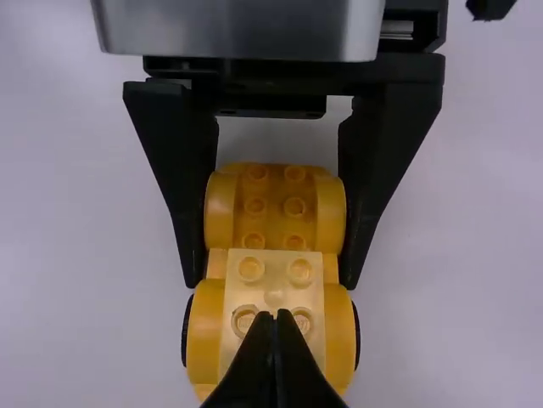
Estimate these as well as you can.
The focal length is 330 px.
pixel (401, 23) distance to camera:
10 centimeters
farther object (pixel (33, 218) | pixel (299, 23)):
pixel (33, 218)
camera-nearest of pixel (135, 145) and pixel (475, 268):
pixel (475, 268)
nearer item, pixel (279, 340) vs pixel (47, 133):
pixel (279, 340)
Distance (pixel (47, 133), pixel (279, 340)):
18 centimeters
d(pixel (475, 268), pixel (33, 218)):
20 centimeters
